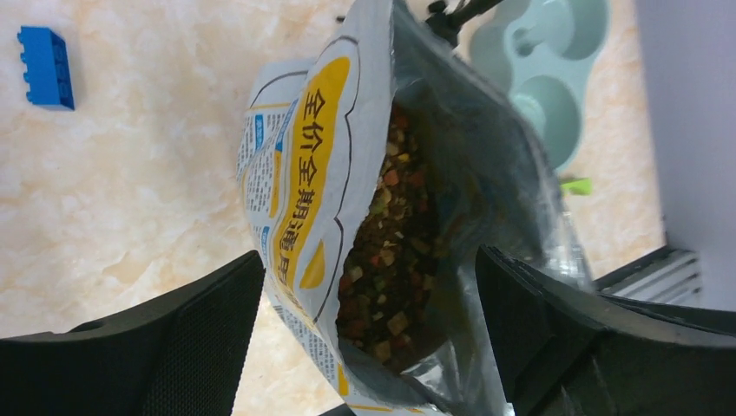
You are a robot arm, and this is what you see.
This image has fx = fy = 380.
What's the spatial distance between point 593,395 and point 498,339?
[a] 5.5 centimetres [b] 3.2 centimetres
a

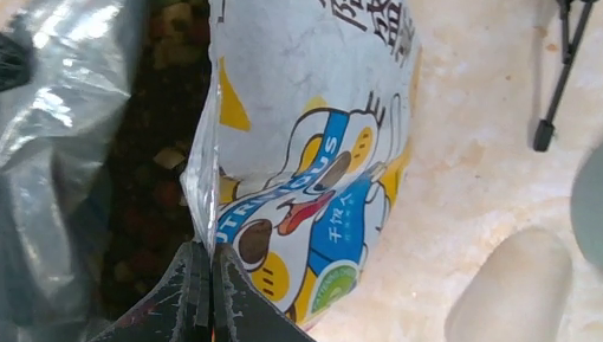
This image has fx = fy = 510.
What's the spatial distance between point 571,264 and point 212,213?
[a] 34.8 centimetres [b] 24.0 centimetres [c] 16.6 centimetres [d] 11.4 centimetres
a

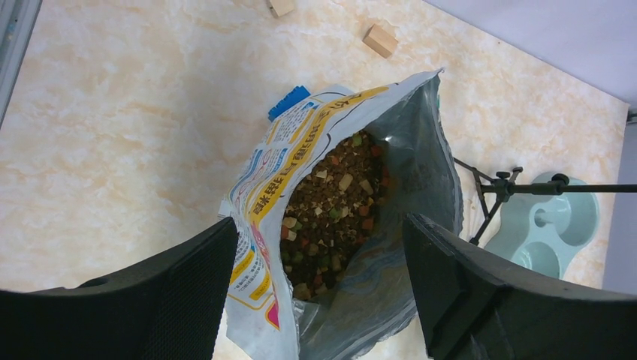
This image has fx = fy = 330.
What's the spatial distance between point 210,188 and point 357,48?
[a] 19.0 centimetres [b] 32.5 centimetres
b

